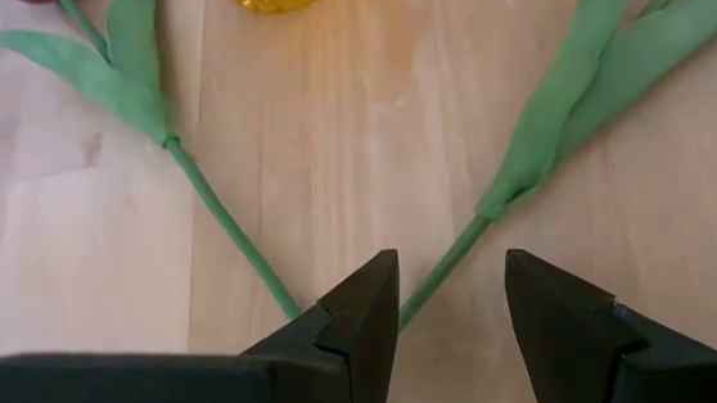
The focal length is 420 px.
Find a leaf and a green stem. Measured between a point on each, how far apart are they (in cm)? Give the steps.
Leaf: pixel (130, 98), depth ≈ 16.3 cm
Green stem: pixel (186, 162), depth ≈ 15.6 cm
Gap across the image ≈ 3.8 cm
Depth gap = 16.3 − 15.6 = 0.7 cm
Distance = √(gap across the image² + depth gap²) = √(3.8² + 0.7²) = 3.9 cm
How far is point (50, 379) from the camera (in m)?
0.034
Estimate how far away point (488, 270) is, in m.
0.124
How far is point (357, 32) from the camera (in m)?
0.155
